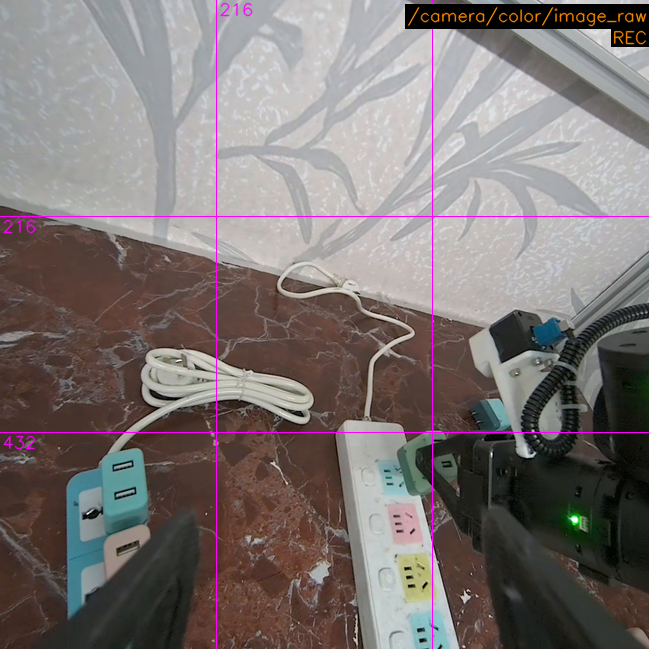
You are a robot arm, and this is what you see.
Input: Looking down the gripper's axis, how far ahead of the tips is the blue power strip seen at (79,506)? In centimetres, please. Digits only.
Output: 12.4
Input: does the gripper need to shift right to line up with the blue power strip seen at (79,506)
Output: No
